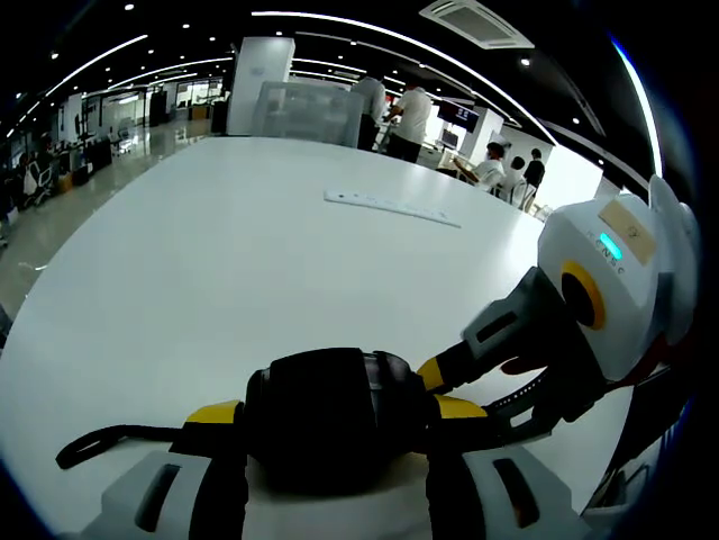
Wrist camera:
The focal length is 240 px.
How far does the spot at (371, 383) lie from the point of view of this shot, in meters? 0.075 meters.
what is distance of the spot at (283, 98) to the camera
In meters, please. 0.772 meters.
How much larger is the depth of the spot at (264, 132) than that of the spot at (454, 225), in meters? 0.399 meters.
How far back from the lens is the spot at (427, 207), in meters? 0.466 meters.
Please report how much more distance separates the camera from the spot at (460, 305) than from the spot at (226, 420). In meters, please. 0.181 meters.
